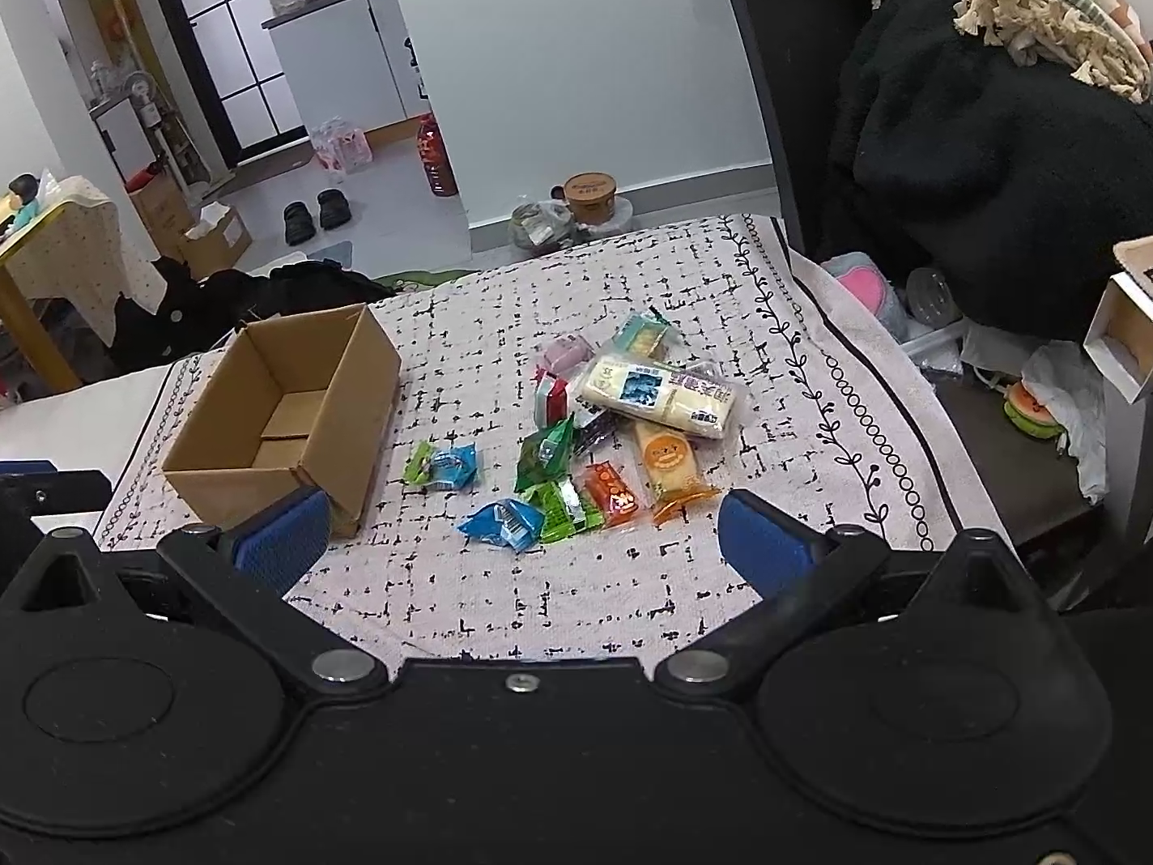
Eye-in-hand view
Query: As a shutter curtain closes across the frame starting from the left, which is hidden last, the long white packet at 656,398 or the blue-green packet at 443,465?
Result: the long white packet
Query: Which way would a fan aimed from the long white packet at 656,398 at the blue-green packet at 443,465 push the air, left or right as seen by the camera?
Result: left
Query: Seen through the front of a slide of this image, which side holds the empty brown cardboard box at 352,428, right or left?
Result: left
